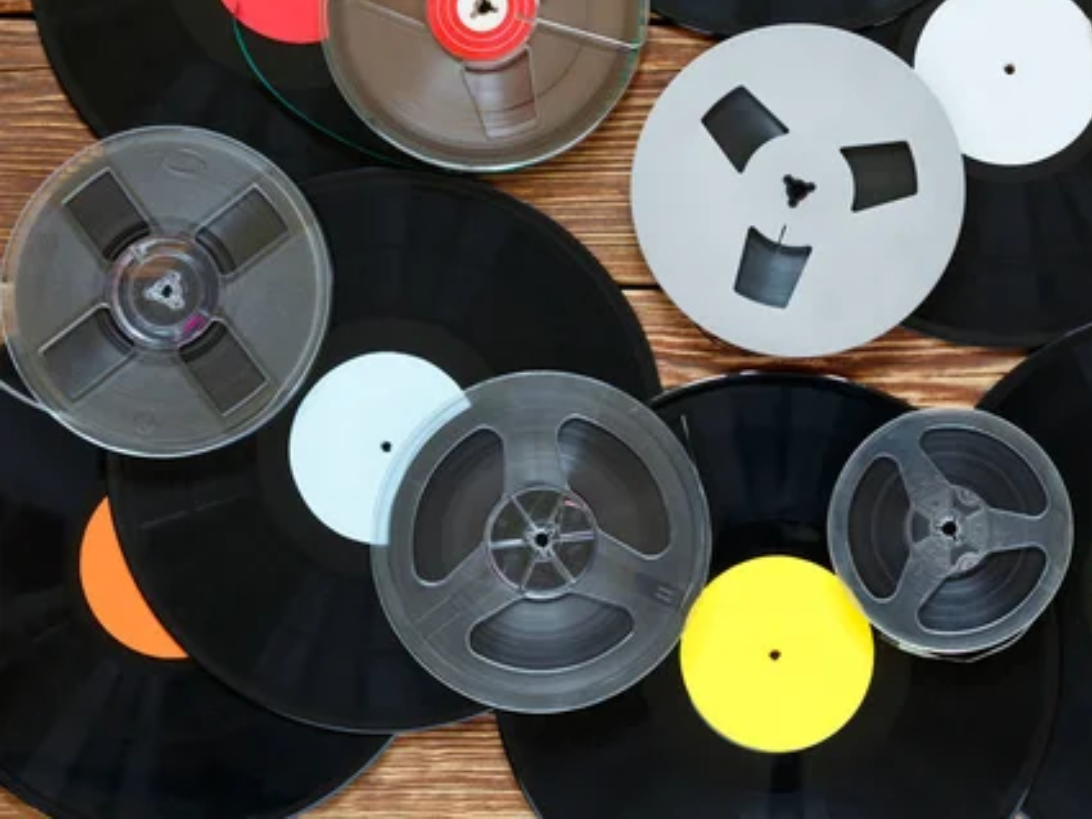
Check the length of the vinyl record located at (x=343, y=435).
0.29 metres
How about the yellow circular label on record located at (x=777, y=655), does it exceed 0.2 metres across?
No
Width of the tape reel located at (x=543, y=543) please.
0.18 metres
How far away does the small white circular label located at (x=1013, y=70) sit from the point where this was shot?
1.38 metres
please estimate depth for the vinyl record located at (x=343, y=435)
1.36 metres
